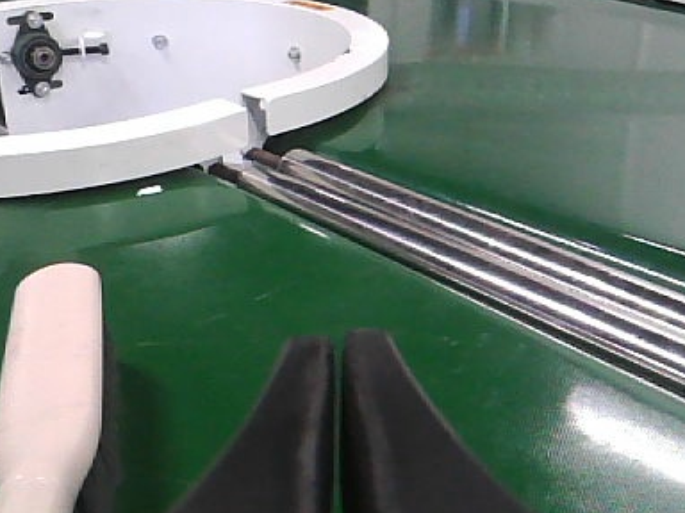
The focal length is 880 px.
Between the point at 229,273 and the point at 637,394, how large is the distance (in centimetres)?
23.6

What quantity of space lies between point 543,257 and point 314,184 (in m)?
0.186

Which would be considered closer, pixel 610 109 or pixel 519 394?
pixel 519 394

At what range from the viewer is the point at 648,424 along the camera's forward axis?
1.299 ft

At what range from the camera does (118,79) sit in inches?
44.51

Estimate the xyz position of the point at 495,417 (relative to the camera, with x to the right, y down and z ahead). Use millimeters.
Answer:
(68, 72, 402)

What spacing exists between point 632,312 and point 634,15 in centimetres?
78.6

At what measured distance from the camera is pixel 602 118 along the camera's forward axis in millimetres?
776

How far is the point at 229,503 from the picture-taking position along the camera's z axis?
0.084 meters

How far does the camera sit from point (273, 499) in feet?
0.275

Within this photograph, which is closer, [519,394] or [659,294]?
[519,394]

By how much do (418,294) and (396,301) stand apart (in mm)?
14

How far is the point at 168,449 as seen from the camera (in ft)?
1.275

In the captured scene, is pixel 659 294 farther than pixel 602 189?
No

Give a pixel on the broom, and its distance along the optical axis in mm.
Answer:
(47, 405), 317 mm

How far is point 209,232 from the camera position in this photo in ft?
1.881

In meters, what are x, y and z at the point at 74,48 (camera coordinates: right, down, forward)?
(-0.340, -0.263, 1.095)

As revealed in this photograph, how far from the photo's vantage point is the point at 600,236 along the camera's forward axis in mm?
570
